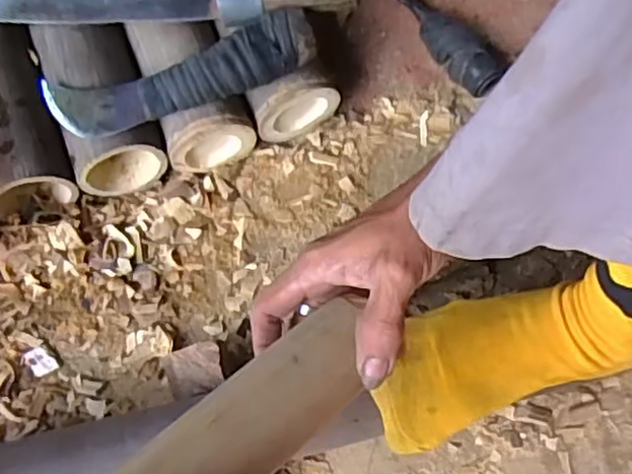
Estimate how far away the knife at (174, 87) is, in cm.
51.0
